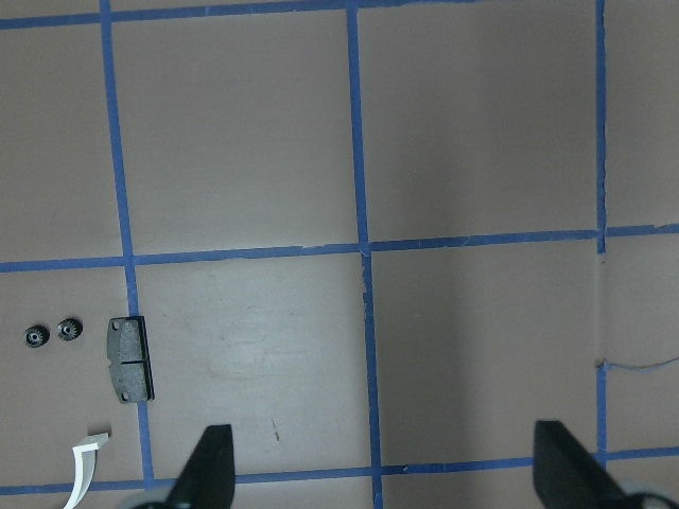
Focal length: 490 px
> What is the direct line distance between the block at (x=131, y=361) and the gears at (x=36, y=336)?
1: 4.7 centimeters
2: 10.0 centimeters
2
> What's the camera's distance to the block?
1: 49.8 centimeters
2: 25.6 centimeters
1
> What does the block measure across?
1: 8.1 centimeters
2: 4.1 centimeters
2
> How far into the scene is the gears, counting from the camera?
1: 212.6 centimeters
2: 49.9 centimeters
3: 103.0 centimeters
2
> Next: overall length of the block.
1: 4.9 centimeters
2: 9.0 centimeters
2
